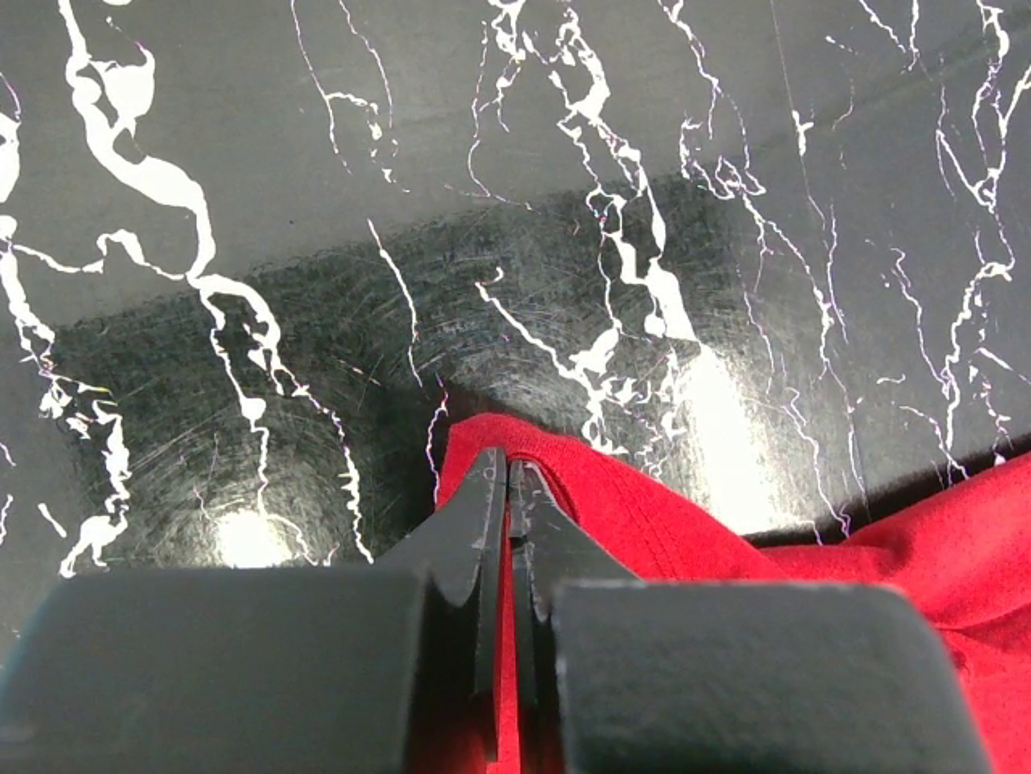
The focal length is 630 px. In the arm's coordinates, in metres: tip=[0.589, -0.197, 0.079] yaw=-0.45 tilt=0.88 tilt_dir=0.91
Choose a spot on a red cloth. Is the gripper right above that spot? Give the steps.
Red cloth: pixel (954, 549)
Where the gripper would land: (470, 452)
Error right in the image ≈ 0.183 m
Error up in the image ≈ -0.039 m
Image right, in the arm's axes = (cos(yaw), sin(yaw)) = (cos(-0.45), sin(-0.45)) = (0.900, -0.435)
Image up, in the arm's axes = (-sin(yaw), cos(yaw)) = (0.435, 0.900)
Move = error right * image right + error up * image up = 0.183 * (0.900, -0.435) + (-0.039) * (0.435, 0.900) = (0.148, -0.115) m
Target = tip + move = (0.589, -0.197) + (0.148, -0.115) = (0.737, -0.312) m
Length of the move = sqrt(0.148^2 + (-0.115)^2) = 0.187 m
Lined up (within 0.02 m)? 0.187 >= 0.02, so no
